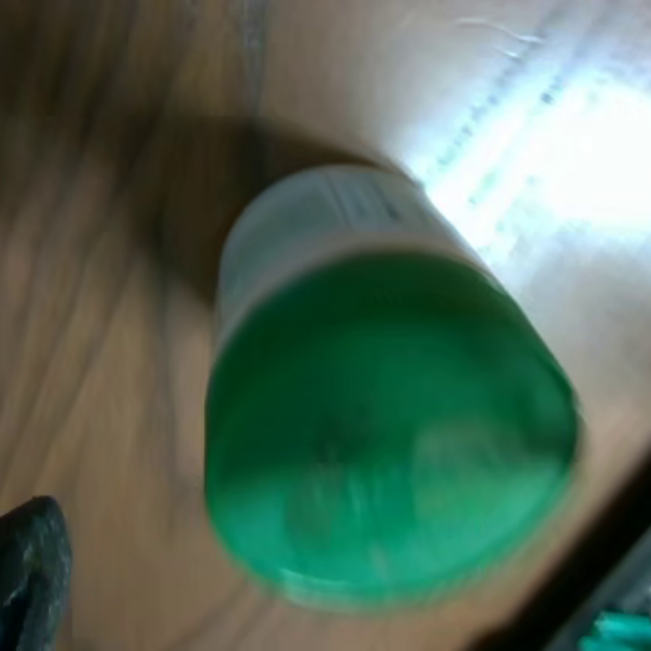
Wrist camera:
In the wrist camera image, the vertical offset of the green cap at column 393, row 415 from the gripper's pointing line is 2 centimetres up.
